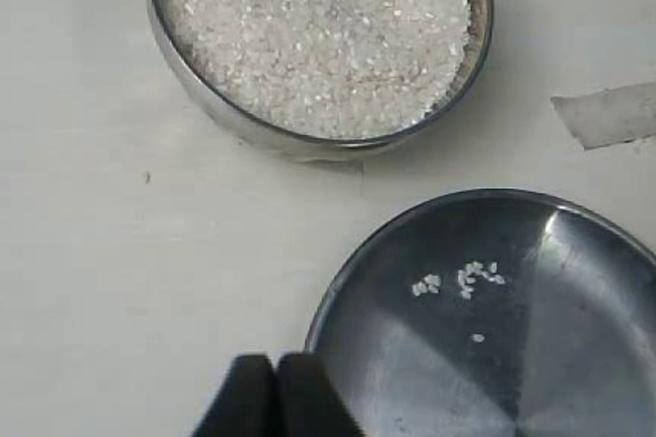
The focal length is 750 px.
### What is the separation between the fingertips and the bowl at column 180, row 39?
A. 18.3cm B. 29.2cm
A. 18.3cm

